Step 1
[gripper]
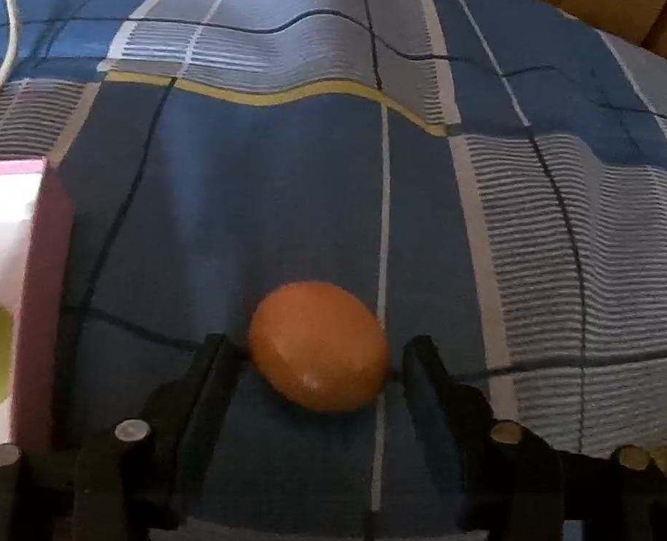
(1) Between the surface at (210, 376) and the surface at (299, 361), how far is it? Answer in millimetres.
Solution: Around 22 mm
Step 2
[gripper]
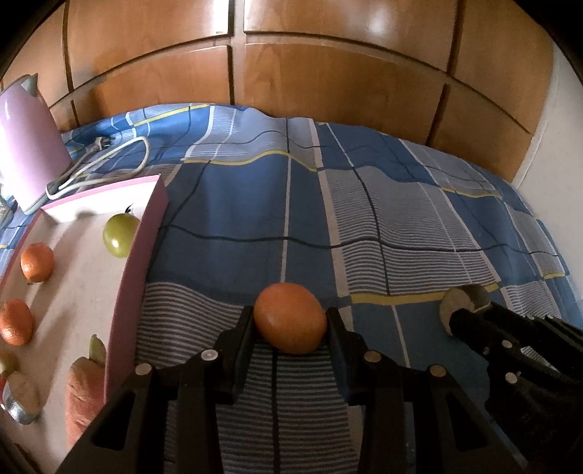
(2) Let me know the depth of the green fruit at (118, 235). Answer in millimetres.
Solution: Around 123 mm
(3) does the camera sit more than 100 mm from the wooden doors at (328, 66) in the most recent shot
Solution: Yep
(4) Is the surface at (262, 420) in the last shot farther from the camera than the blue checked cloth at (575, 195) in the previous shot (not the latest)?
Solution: Nope
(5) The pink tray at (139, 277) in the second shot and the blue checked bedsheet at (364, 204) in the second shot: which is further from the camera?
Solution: The blue checked bedsheet
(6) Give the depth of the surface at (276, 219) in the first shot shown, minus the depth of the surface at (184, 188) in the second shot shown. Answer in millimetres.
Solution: -45 mm
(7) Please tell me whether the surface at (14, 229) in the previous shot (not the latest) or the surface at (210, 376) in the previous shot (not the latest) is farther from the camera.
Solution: The surface at (14, 229) in the previous shot (not the latest)
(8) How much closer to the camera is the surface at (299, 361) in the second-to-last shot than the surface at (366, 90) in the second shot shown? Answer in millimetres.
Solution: 188 mm
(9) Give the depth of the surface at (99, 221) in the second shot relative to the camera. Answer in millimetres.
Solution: Around 160 mm
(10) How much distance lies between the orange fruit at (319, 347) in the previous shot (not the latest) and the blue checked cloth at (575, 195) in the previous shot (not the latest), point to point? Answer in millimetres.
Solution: Around 139 mm
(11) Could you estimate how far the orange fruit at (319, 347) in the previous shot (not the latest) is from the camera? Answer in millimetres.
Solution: Around 109 mm
